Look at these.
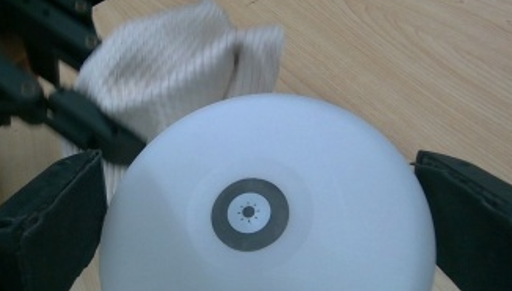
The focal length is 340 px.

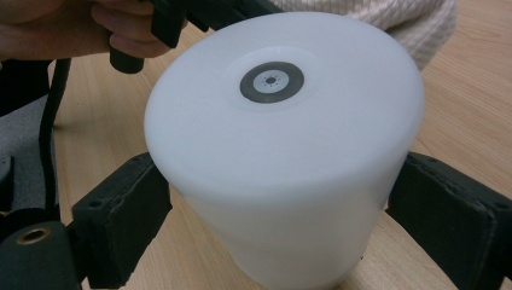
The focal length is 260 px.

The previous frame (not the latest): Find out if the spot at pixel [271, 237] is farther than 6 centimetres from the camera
Yes.

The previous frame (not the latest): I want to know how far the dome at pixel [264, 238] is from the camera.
7.9 centimetres.

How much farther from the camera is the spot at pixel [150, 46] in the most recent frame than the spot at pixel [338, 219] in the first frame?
9.0 centimetres.

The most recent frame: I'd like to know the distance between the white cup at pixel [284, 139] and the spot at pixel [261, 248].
3.0 centimetres.

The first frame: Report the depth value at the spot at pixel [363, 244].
7.6 centimetres.

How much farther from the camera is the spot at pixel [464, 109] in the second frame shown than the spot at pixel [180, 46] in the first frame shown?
6.9 centimetres.

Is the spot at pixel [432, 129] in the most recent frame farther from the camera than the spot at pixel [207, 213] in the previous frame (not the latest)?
Yes.

